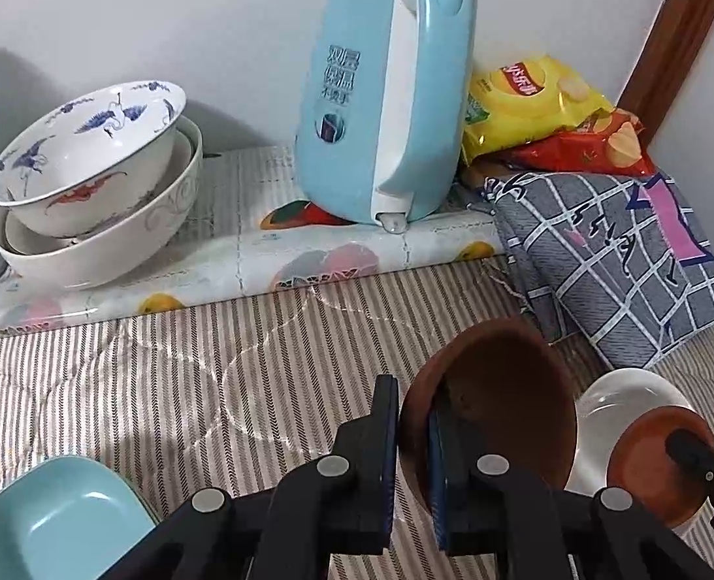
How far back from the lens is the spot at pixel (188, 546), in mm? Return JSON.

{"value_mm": 56}

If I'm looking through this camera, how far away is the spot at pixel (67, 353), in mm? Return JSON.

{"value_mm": 245}

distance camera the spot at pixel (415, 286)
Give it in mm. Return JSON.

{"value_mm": 310}

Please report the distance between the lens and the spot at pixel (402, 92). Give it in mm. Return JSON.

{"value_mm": 222}

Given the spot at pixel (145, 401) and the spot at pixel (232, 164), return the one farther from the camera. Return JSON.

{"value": "spot at pixel (232, 164)"}

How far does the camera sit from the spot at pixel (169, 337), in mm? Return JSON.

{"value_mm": 264}

